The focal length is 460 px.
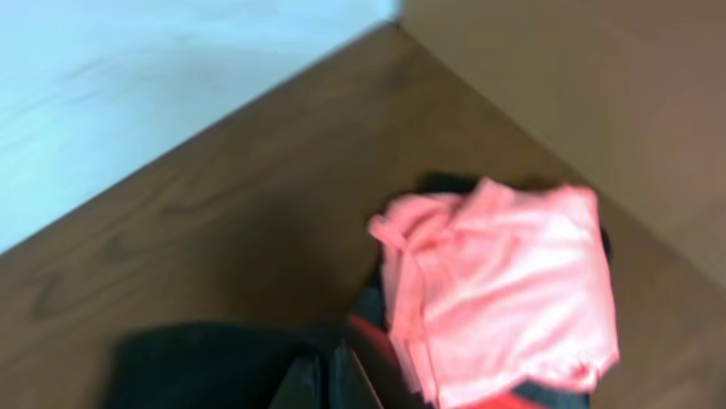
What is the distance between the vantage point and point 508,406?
0.381 meters

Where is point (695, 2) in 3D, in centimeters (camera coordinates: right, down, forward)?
(23.1, -14.1, 34.3)

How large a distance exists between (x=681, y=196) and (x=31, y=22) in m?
0.584

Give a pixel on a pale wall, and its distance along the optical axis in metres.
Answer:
(88, 77), 0.419 metres

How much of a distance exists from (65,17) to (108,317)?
287 millimetres

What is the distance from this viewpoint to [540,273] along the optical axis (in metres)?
0.415

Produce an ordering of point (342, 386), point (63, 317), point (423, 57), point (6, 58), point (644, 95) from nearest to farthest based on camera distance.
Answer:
1. point (342, 386)
2. point (6, 58)
3. point (644, 95)
4. point (63, 317)
5. point (423, 57)

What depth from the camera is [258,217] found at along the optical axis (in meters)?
0.506

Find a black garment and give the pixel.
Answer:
(202, 389)

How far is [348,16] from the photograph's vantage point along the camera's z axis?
0.591 m

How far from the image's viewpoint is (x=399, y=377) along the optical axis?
16.23 inches

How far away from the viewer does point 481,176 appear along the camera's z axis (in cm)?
52.7

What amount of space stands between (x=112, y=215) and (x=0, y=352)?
0.178 meters

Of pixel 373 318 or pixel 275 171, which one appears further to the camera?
pixel 275 171

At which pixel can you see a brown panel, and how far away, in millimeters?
(613,63), 419 millimeters

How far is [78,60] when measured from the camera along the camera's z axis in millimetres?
402

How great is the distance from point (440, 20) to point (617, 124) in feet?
0.774

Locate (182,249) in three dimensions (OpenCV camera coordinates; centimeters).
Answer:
(-19.8, 4.9, 48.8)

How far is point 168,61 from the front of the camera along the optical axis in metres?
0.464

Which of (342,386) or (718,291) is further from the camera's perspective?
(718,291)
